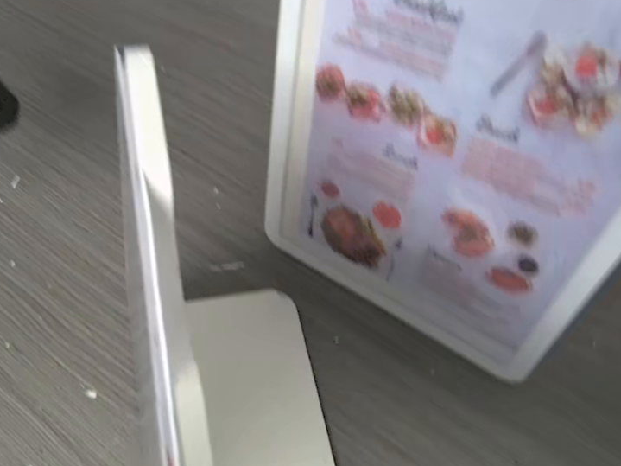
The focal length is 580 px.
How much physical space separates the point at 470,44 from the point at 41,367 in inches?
11.93

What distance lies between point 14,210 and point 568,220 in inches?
14.29

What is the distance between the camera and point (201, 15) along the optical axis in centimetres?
48.8

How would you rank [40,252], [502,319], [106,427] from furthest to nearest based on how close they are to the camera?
1. [40,252]
2. [106,427]
3. [502,319]

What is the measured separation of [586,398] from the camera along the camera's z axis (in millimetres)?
338

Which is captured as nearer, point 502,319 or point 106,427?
point 502,319

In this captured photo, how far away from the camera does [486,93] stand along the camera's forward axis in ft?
0.803

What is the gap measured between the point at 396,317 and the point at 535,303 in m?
0.086

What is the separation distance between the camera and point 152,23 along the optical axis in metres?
0.489

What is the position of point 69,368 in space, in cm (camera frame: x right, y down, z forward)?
(-15.9, 8.3, 35.5)

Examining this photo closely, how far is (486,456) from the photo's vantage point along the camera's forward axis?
326 mm

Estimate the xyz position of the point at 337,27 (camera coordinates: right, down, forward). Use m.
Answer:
(0.009, -0.083, 0.259)

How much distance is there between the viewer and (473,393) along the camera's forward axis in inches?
13.39

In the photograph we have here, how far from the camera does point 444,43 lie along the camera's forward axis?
241mm

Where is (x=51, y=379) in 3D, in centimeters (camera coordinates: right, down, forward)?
(-17.0, 8.9, 35.2)

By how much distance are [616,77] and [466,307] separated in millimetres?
135

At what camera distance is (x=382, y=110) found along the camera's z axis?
27.6cm

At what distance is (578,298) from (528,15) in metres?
0.123

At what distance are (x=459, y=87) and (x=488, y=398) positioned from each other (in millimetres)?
169

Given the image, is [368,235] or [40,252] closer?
[368,235]

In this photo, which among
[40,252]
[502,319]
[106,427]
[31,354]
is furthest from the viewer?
[40,252]

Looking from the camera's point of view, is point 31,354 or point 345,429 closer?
point 345,429

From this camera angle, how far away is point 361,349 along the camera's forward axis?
1.159 feet
